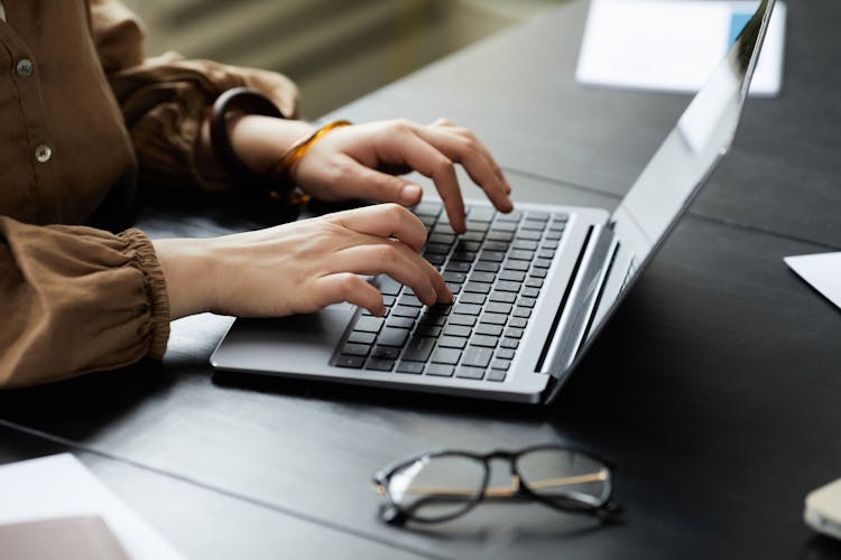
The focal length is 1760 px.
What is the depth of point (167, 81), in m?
1.48
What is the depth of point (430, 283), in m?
1.18
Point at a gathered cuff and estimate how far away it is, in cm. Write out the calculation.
Position in the image: (151, 288)
Endpoints: (139, 230), (163, 356)
Apparent size = √((163 − 139)² + (356 − 230)²) = 128 px
Actual size ≈ 8.4 cm
Depth = focal length × actual size / apparent size = 1760 × 8.4 / 128 = 115.5 cm
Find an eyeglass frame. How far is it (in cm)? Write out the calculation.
Position in the image: (483, 491)
Endpoints: (376, 486), (611, 482)
Apparent size = √((611 − 376)² + (486 − 482)²) = 235 px
Actual size ≈ 13.5 cm
Depth = focal length × actual size / apparent size = 1760 × 13.5 / 235 = 101.1 cm
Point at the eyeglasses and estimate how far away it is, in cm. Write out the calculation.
Position in the image: (472, 478)
Endpoints: (378, 487), (609, 476)
Apparent size = √((609 − 378)² + (487 − 476)²) = 231 px
Actual size ≈ 13.5 cm
Depth = focal length × actual size / apparent size = 1760 × 13.5 / 231 = 102.9 cm
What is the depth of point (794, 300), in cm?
125.0
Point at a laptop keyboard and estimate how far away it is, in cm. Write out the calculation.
Position in the image: (478, 299)
Endpoints: (357, 369), (565, 214)
Apparent size = √((565 − 357)² + (369 − 214)²) = 259 px
Actual size ≈ 17.6 cm
Depth = focal length × actual size / apparent size = 1760 × 17.6 / 259 = 119.6 cm
